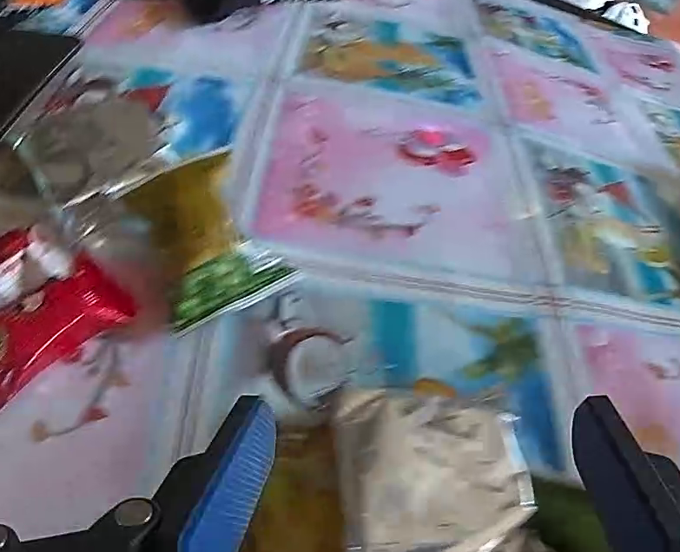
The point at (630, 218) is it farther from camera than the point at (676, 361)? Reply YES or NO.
YES

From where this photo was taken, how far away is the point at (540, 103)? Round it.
roughly 15in

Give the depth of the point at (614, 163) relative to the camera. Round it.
roughly 13in

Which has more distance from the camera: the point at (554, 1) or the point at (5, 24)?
the point at (554, 1)

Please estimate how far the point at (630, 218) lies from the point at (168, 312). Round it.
roughly 11in

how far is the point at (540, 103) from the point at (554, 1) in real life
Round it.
roughly 12in

